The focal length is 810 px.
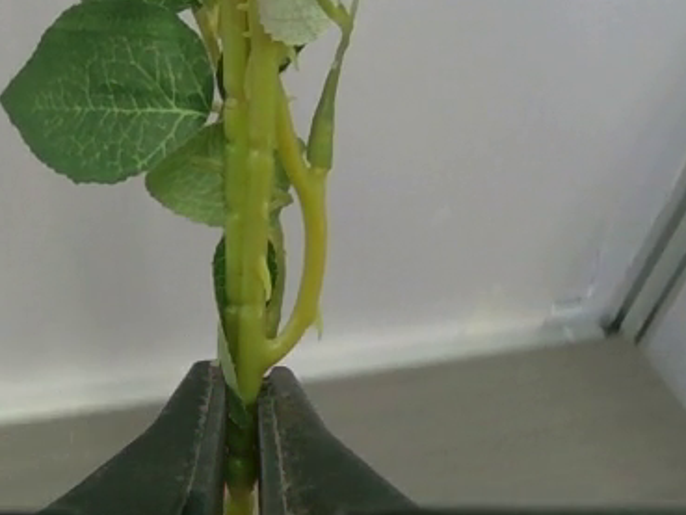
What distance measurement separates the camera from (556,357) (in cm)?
63.8

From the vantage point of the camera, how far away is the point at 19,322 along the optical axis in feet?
1.60

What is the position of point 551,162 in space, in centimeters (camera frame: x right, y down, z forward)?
(13.7, -6.2, 55.5)

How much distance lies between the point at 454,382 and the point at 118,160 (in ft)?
1.64

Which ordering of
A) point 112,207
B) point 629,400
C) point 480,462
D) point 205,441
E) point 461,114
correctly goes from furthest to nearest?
point 629,400
point 480,462
point 461,114
point 112,207
point 205,441

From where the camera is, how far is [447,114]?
497 millimetres

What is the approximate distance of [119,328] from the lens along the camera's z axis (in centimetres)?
51.9

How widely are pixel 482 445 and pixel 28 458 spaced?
301 millimetres

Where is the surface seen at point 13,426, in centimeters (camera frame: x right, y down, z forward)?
(-21.5, 11.1, 50.2)

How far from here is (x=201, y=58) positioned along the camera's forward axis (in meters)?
0.13

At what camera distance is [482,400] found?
1.936 ft

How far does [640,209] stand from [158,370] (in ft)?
1.21

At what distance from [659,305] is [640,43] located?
238 millimetres

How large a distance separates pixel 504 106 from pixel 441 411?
0.700 ft

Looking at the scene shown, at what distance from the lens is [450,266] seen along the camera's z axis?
23.19 inches

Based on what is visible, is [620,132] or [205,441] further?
[620,132]

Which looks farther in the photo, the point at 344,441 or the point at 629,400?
the point at 629,400

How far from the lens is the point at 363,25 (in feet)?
1.44

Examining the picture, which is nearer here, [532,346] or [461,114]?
[461,114]

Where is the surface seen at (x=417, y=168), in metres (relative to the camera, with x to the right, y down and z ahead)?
(0.045, -0.056, 0.518)

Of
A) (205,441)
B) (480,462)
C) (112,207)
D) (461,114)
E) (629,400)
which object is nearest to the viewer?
(205,441)

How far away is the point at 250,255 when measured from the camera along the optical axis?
0.408 feet

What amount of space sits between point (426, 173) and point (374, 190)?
0.115ft
